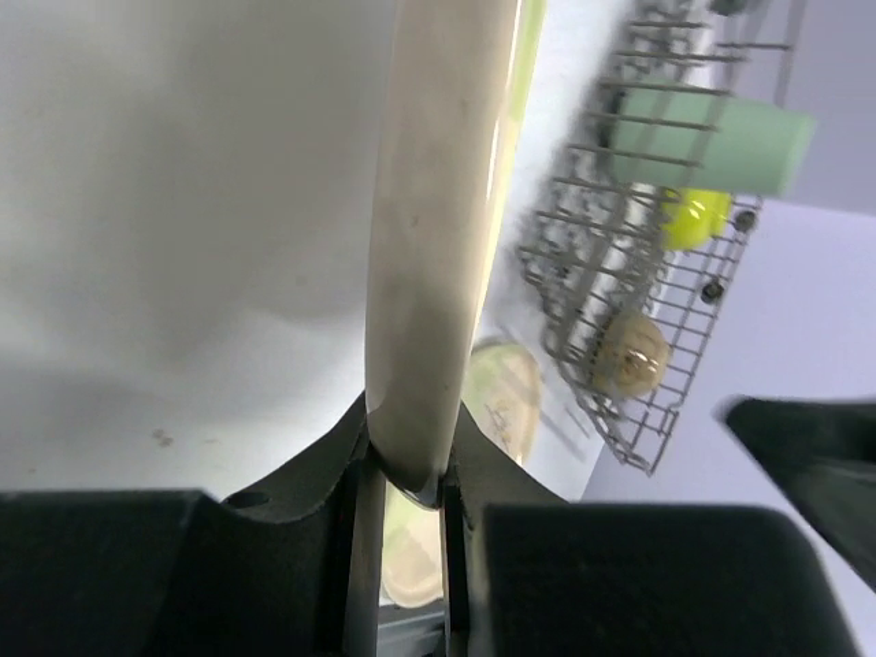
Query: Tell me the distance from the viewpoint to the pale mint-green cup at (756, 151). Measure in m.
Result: Approx. 0.387 meters
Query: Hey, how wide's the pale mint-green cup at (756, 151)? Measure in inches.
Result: Approx. 2.7 inches
